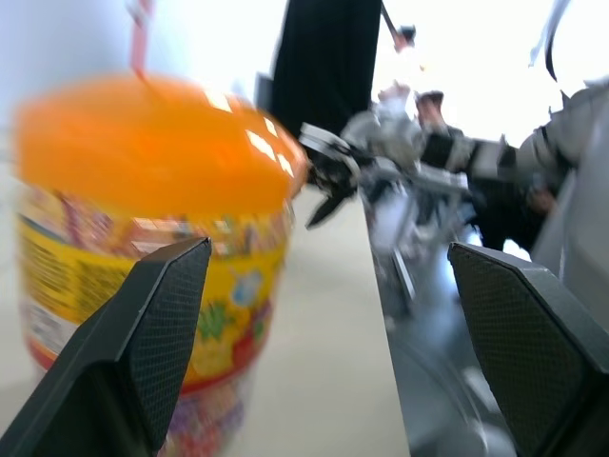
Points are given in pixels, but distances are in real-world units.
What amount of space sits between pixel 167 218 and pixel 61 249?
0.131 ft

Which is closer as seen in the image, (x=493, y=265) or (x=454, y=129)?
(x=493, y=265)

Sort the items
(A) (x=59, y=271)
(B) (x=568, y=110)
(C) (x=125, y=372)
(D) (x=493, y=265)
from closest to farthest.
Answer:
(C) (x=125, y=372) → (D) (x=493, y=265) → (A) (x=59, y=271) → (B) (x=568, y=110)

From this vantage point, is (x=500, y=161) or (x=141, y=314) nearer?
(x=141, y=314)

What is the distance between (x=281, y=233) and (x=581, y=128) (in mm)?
381

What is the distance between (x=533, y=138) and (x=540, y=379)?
1.563 feet

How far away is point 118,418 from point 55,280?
3.86 inches

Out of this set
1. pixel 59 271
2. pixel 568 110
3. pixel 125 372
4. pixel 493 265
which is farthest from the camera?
pixel 568 110

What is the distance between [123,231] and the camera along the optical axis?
12.6 cm

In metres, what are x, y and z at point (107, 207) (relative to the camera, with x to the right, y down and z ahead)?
(-0.065, -0.008, 0.123)

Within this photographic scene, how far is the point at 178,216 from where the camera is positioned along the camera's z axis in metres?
0.129

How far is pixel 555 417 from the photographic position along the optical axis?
0.062 metres

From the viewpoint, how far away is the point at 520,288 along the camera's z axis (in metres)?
0.071

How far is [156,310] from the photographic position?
66 mm

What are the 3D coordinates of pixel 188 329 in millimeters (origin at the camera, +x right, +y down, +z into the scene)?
(-26, 22, 84)

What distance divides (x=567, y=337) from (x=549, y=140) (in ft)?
1.509

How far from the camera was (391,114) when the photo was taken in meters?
0.524

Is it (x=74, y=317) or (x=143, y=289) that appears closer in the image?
(x=143, y=289)

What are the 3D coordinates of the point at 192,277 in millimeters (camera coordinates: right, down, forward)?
(-26, 11, 88)

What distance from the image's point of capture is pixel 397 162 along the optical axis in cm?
50.8

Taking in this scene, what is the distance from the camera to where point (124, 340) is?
58 mm

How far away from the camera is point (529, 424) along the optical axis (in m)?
0.068

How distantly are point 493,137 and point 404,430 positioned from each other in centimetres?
37.0
